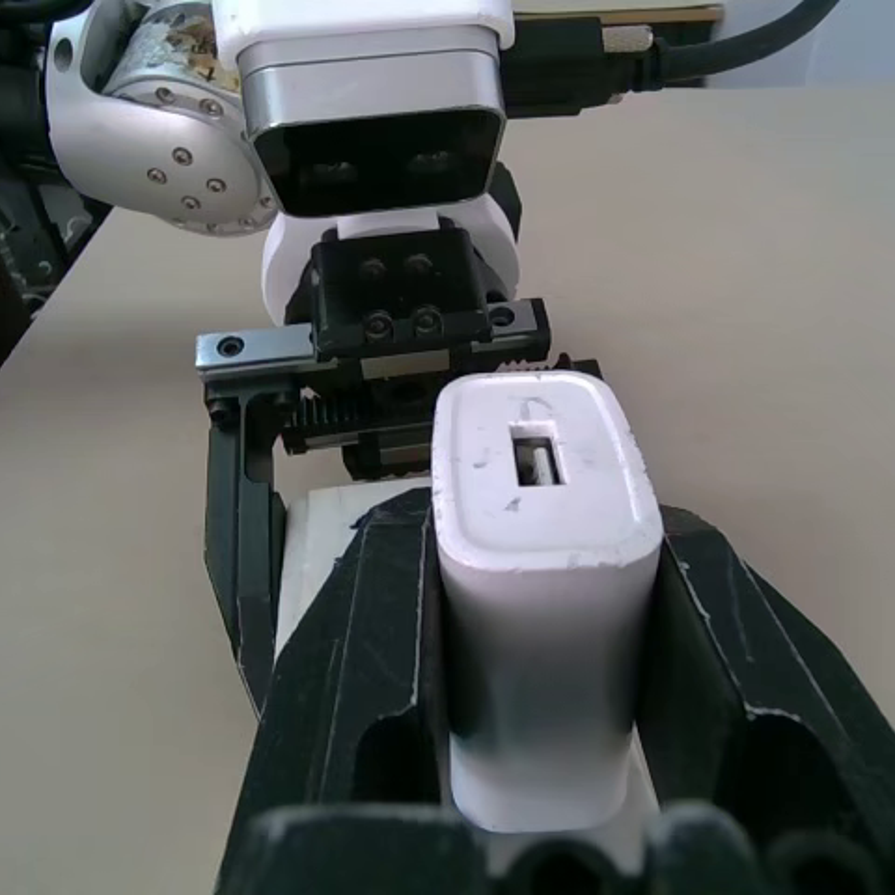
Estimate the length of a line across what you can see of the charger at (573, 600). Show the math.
True span ≈ 2.0 cm
Opposite edges: (447, 607), (648, 597)
Span in pixels = √((648 − 447)² + (607 − 597)²) = 201 px
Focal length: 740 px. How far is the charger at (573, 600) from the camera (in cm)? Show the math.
Distance from the camera = focal length × true span / span in pixels = 740 × 2.0 / 201 = 7.4 cm
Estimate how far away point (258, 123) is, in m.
0.11
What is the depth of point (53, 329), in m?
0.34
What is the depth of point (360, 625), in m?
0.07
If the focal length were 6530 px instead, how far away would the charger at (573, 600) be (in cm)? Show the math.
Distance from the camera = focal length × true span / span in pixels = 6530 × 2.0 / 201 = 65.0 cm
